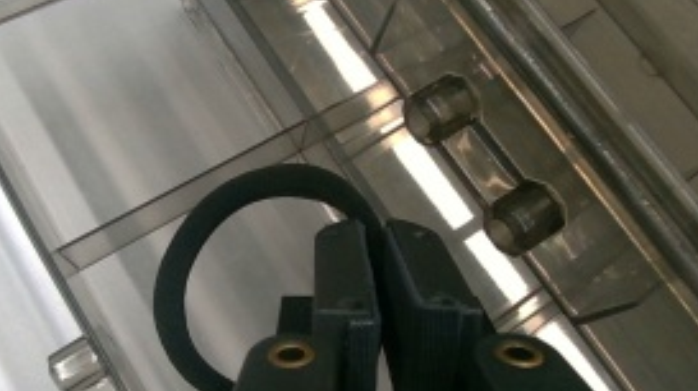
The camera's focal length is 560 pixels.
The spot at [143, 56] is 0.0 cm above the work surface.
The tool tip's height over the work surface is 6.4 cm.
